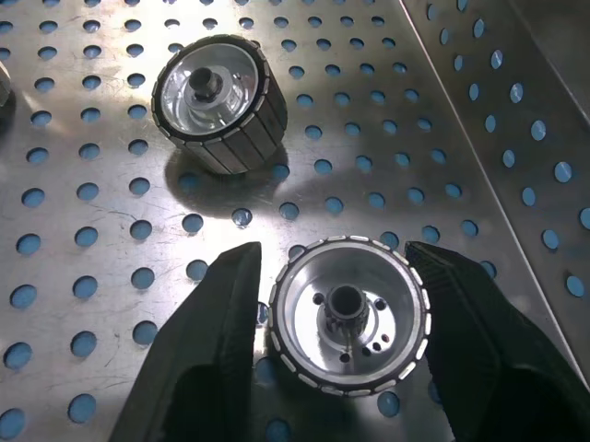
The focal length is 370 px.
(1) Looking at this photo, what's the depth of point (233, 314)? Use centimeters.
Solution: roughly 7.2 cm
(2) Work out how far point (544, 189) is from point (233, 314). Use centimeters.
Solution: roughly 10.7 cm
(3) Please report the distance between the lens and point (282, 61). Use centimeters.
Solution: roughly 15.8 cm
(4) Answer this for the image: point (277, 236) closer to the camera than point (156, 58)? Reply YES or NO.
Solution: YES
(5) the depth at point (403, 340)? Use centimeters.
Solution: roughly 8.7 cm
